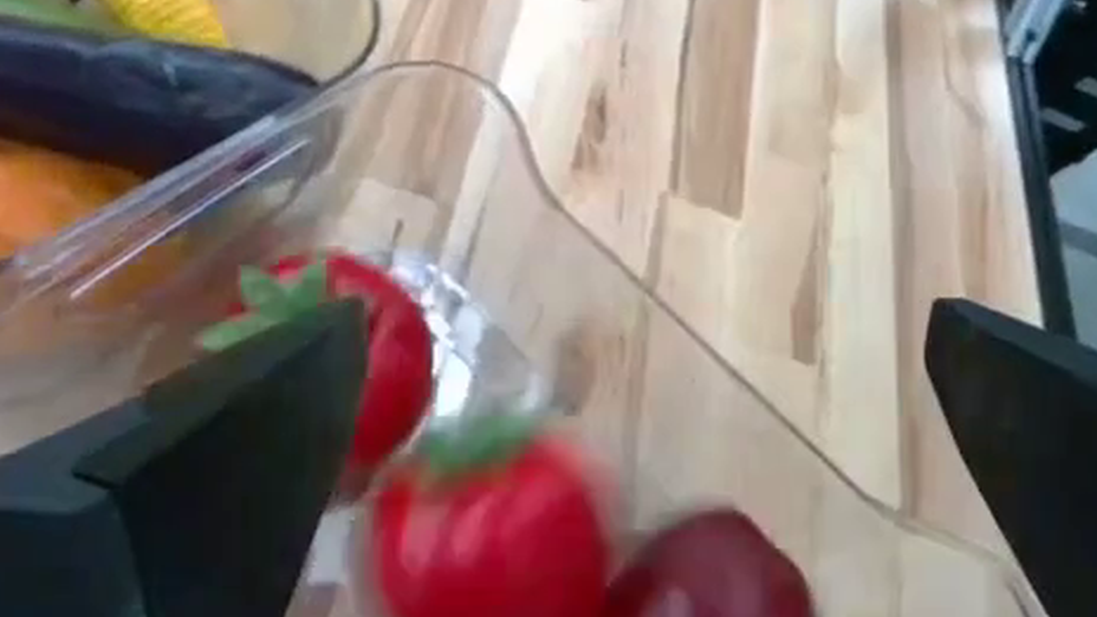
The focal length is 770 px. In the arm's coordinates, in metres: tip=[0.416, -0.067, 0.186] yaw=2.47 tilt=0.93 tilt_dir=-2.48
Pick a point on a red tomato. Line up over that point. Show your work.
Red tomato: pixel (490, 533)
Going straight down, the gripper lands at: (485, 498)
Error right in the image ≈ 0.002 m
Error up in the image ≈ -0.010 m
Image right, in the arm's axes = (cos(yaw), sin(yaw)) = (cos(2.47), sin(2.47)) = (-0.783, 0.622)
Image up, in the arm's axes = (-sin(yaw), cos(yaw)) = (-0.622, -0.783)
Move = error right * image right + error up * image up = 0.002 * (-0.783, 0.622) + (-0.010) * (-0.622, -0.783) = (0.005, 0.009) m
Goal = tip + move = (0.416, -0.067) + (0.005, 0.009) = (0.421, -0.058) m
Length of the move = sqrt(0.005^2 + 0.009^2) = 0.010 m
Lined up to begin with (within 0.02 m)? 0.010 < 0.02, so yes
